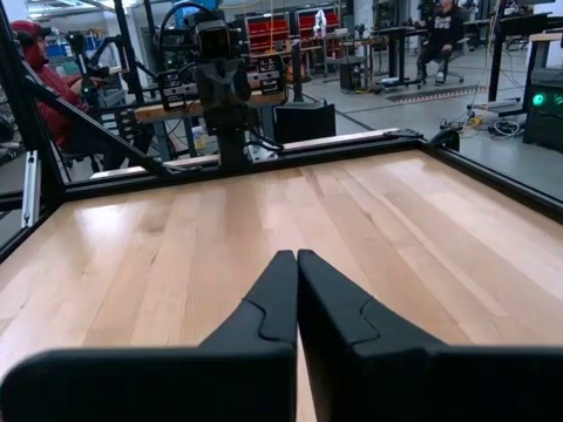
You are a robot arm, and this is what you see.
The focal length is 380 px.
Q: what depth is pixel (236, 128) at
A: ~705 millimeters.
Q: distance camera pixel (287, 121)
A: ~2680 millimeters.
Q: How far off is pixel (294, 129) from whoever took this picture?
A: ~2716 millimeters.
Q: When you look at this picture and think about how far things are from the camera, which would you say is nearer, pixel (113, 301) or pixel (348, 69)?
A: Pixel (113, 301).
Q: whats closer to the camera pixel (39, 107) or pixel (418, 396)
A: Pixel (418, 396).
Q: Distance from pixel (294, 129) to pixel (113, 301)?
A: ~2444 millimeters.
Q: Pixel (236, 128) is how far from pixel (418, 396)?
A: ~693 millimeters.
